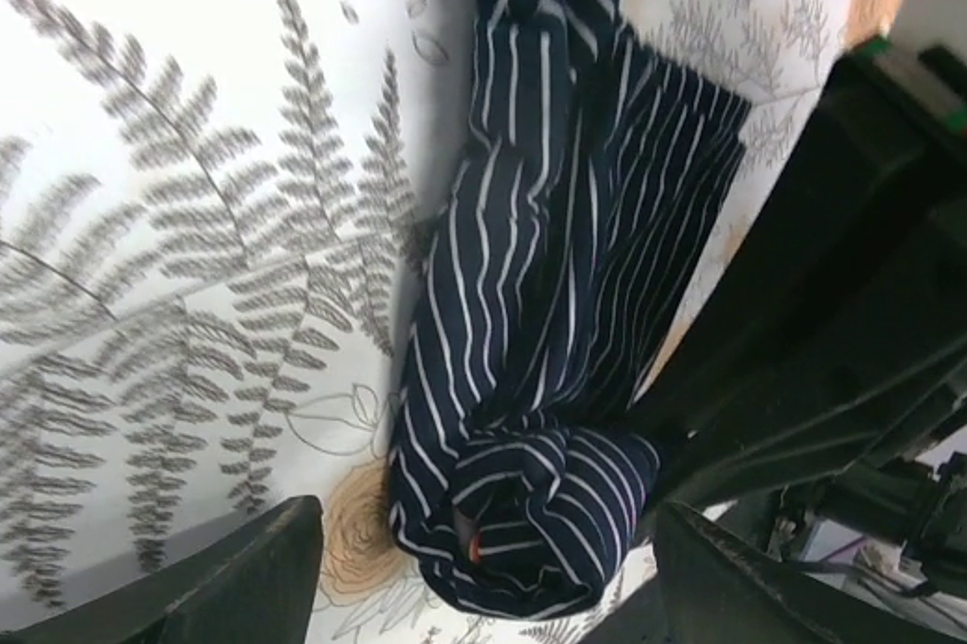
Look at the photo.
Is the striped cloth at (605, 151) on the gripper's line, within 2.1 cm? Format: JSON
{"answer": false}
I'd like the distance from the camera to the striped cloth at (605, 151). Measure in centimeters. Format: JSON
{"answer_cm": 17.7}
